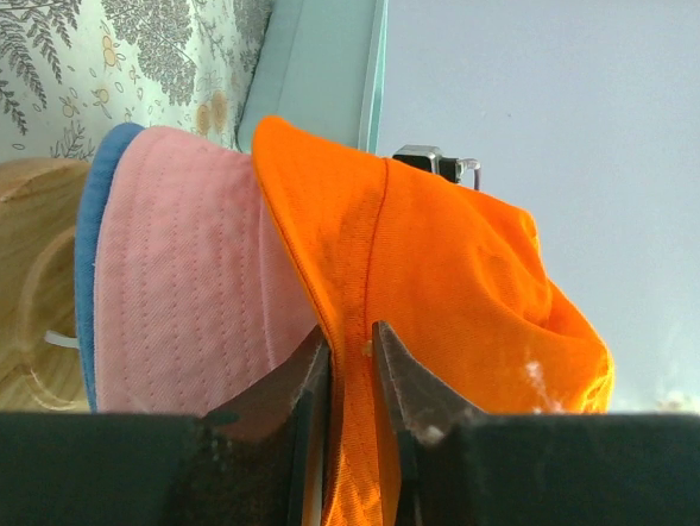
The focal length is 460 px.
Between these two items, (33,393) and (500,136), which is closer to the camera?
(33,393)

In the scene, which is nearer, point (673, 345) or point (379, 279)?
point (379, 279)

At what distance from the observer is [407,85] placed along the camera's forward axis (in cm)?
84.5

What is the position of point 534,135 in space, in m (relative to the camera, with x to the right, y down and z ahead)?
(0.338, -0.234, 0.837)

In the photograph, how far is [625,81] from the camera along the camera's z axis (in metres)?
0.799

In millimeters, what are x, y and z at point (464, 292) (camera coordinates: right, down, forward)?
(41, 11, 167)

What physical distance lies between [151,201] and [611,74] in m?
0.885

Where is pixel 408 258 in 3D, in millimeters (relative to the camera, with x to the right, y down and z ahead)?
(22, -2, 174)

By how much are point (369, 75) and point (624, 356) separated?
30.44 inches

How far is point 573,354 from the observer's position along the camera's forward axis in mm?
158

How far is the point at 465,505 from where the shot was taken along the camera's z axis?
1.43 inches

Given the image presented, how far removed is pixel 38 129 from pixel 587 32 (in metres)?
0.866

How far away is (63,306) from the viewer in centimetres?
22.1

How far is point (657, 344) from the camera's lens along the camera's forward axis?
89.0 cm

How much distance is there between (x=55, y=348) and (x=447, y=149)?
761mm

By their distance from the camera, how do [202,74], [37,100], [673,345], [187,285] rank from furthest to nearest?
[673,345] → [202,74] → [37,100] → [187,285]

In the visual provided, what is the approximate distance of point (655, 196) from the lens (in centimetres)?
83.2

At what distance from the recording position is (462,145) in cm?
85.6

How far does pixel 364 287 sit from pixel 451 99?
766 millimetres

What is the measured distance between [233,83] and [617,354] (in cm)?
86.2

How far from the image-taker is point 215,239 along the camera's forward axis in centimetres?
16.7

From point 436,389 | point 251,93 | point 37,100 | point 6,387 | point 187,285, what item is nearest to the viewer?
point 436,389

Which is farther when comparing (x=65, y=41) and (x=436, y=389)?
(x=65, y=41)
